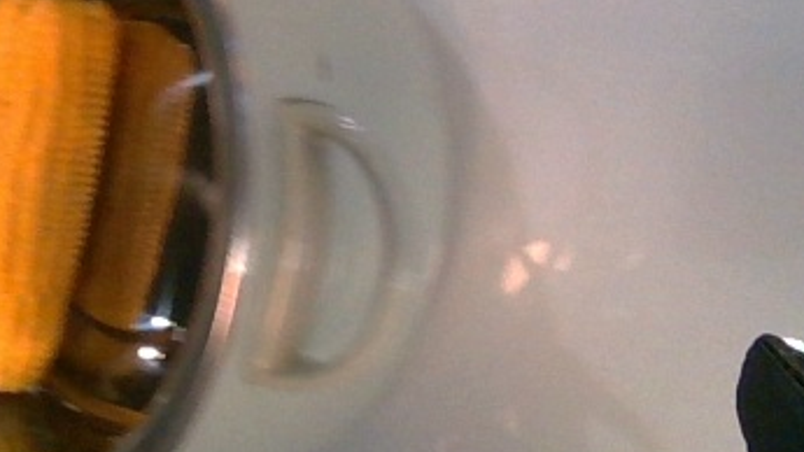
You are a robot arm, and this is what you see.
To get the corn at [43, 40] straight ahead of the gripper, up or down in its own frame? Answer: down
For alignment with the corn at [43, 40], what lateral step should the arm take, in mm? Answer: left 85 mm
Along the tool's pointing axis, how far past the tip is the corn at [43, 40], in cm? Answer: 20.3 cm
